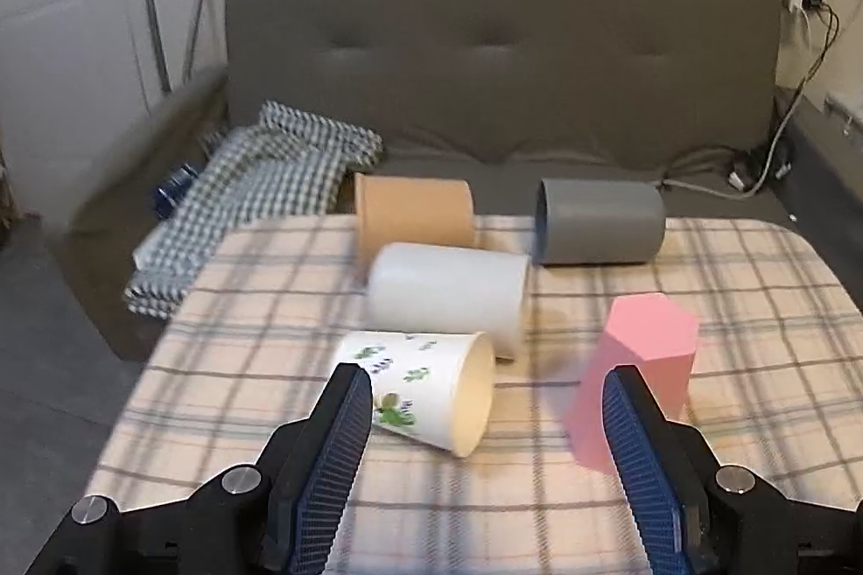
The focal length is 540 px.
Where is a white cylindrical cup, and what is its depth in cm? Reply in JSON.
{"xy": [434, 384], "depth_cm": 27.0}
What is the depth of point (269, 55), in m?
1.013
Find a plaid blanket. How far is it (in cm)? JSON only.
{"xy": [288, 164], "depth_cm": 91.2}
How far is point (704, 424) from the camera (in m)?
0.316
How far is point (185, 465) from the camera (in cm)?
27.7
